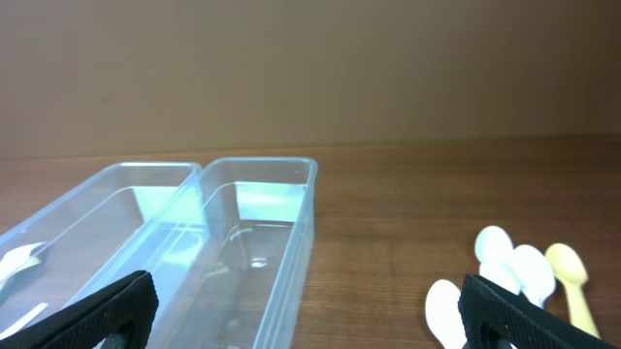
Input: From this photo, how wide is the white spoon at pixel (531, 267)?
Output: About 3.4 centimeters, judging by the image.
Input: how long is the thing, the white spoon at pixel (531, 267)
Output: Probably 5.5 centimeters.
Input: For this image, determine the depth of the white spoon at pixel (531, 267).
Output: Roughly 31.1 centimeters from the viewpoint.
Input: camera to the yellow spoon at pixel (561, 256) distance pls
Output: It's about 31.8 centimeters away.
